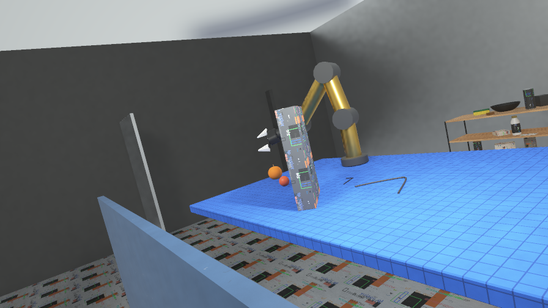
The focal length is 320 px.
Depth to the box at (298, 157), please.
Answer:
Roughly 83.5 cm from the viewpoint.
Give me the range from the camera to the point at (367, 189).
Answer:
90.7 cm or so.
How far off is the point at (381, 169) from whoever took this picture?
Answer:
Estimated at 111.7 cm.
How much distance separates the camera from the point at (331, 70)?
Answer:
It's roughly 126.2 cm from the lens.
